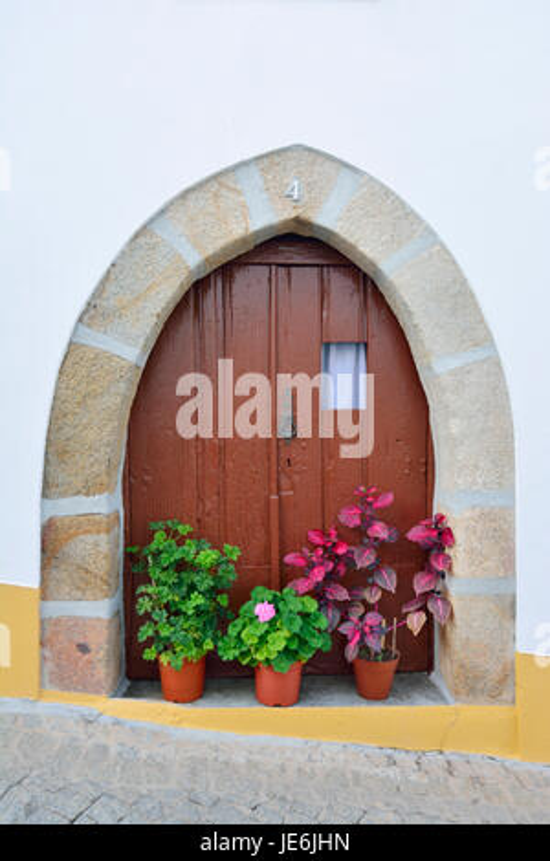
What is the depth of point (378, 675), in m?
2.223
